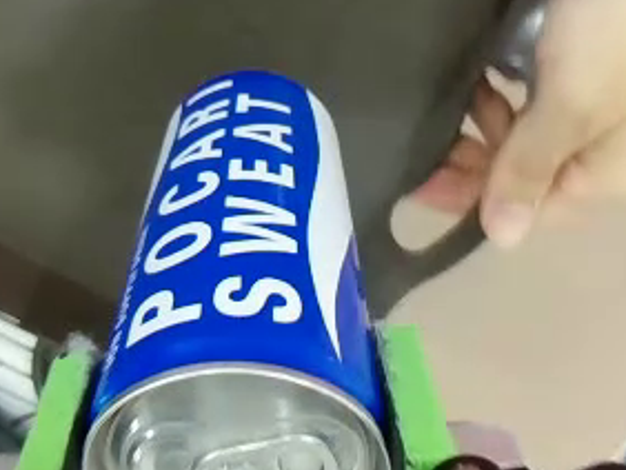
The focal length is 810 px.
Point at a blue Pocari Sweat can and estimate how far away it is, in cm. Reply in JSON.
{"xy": [231, 451], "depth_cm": 11.7}
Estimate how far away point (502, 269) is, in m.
0.585
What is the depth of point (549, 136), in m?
0.261
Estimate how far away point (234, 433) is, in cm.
11.7
